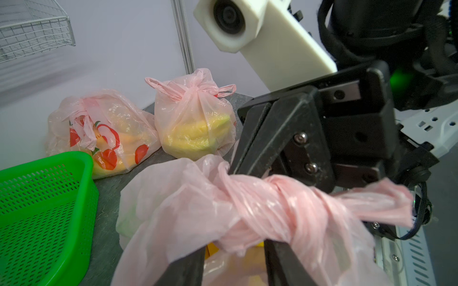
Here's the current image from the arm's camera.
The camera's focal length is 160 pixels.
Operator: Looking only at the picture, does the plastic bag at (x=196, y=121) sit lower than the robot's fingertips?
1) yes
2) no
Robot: 2
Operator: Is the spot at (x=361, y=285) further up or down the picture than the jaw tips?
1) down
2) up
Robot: 1
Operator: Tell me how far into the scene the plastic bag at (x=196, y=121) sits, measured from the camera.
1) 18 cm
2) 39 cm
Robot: 2
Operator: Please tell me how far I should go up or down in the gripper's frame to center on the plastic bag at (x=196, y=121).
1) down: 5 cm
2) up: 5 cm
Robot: 1
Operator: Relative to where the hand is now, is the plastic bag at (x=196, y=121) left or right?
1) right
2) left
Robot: 2
